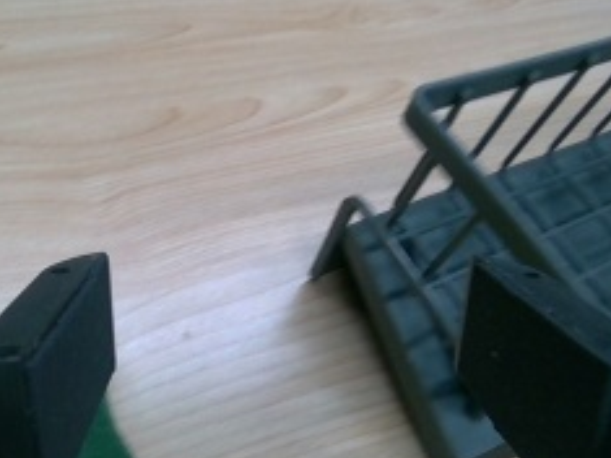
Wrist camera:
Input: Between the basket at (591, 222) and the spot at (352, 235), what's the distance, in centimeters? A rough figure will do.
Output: 11
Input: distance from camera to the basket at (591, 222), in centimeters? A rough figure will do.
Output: 25
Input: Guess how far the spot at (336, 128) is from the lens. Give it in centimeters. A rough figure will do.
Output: 29
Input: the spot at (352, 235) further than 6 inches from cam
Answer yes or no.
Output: yes
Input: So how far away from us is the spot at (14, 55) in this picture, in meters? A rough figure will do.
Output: 0.26
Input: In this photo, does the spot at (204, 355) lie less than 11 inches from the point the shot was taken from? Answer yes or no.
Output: yes
